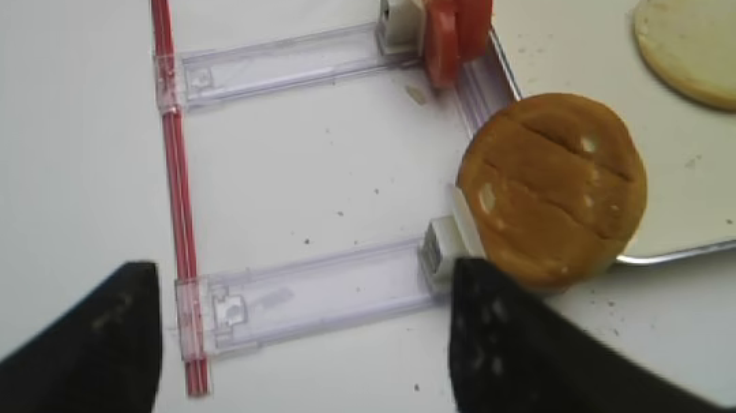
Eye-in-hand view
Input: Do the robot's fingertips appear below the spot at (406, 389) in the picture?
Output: No.
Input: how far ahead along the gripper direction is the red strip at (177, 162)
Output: Something like 9 inches.
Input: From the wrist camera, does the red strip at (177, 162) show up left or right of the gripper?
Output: Left, I think.
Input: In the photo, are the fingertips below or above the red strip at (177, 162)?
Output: In the photo, the fingertips are below the red strip at (177, 162).
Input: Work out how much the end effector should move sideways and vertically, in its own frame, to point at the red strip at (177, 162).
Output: Move 3 inches left and 3 inches down.
